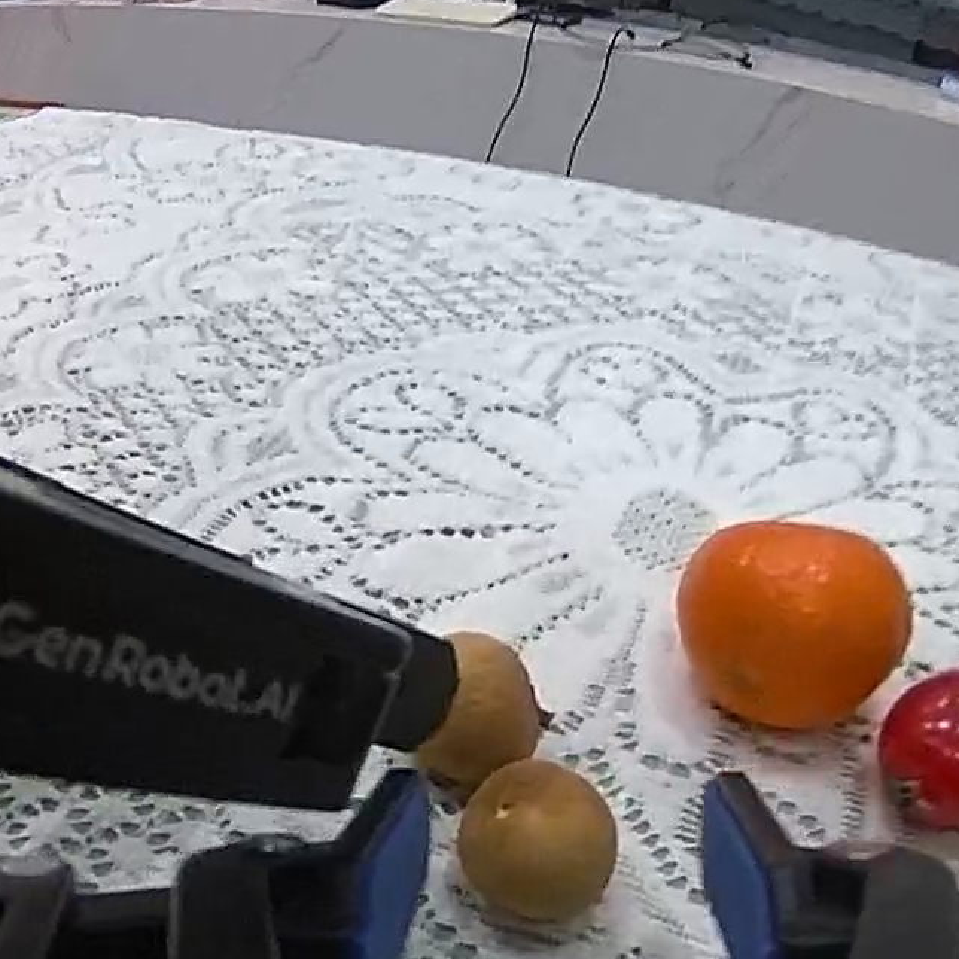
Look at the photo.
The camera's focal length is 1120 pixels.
| the round brown fruit located at x=539, y=836 width across | 0.026 metres |
| the red fruit located at x=953, y=742 camera range | 0.198 metres |
| real distance the round brown fruit located at x=539, y=836 to the red fruit located at x=953, y=742 | 0.081 metres |
